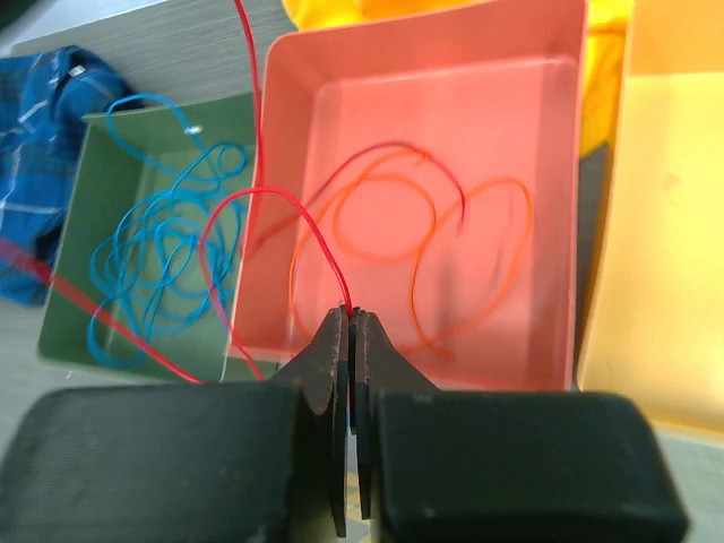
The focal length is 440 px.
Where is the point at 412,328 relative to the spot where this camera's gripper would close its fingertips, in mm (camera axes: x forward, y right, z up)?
(128, 33, -18)

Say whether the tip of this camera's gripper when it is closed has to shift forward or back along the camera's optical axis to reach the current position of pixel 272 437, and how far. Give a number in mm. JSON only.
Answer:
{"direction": "back", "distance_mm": 115}

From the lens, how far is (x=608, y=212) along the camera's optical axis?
0.201m

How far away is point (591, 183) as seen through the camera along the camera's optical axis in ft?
0.847

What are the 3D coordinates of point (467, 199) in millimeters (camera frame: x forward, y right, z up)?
(273, 64, 44)

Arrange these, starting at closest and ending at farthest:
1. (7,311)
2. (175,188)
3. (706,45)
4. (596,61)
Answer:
(706,45) < (596,61) < (175,188) < (7,311)

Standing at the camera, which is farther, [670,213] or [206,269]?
[206,269]

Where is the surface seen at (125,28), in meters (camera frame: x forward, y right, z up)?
(0.472, -0.257, 0.261)

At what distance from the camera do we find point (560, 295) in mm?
243

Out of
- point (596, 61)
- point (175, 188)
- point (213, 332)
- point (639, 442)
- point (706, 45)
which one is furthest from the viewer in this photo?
point (175, 188)

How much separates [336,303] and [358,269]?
0.089 ft

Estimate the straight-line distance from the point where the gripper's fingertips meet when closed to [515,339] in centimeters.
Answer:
13.8

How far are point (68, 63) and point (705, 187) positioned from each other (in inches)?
19.40

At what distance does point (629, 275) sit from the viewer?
0.239m

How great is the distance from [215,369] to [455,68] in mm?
270

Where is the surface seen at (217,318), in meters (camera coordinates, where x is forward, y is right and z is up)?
(0.341, -0.112, -0.037)

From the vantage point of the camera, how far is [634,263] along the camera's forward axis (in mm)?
239

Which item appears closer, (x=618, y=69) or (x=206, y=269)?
(x=618, y=69)

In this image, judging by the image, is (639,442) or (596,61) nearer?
(639,442)

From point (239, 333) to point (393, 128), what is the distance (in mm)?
167

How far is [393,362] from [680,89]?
25.8 centimetres

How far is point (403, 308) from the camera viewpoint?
0.921 ft

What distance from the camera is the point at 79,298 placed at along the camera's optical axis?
1.173 ft

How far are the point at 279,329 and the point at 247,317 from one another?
0.037m

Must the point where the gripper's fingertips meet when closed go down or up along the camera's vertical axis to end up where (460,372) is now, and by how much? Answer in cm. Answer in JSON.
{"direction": "down", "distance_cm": 4.2}

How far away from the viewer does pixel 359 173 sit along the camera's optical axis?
306mm

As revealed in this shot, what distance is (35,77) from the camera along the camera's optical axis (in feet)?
1.356
